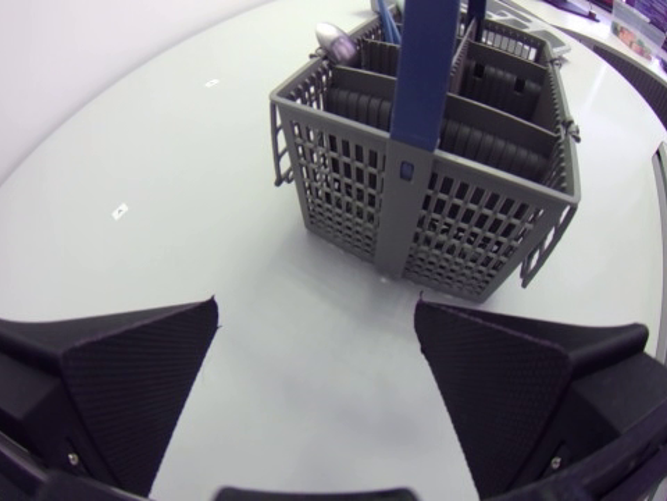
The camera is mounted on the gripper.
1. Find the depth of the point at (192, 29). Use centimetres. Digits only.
51.9
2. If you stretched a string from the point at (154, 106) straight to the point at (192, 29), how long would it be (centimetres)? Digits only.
32.7
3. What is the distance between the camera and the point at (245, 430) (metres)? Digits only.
0.167
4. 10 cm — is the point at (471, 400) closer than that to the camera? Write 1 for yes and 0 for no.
1
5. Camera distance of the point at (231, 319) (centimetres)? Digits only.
20.5
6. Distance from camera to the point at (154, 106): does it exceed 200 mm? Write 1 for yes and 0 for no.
1
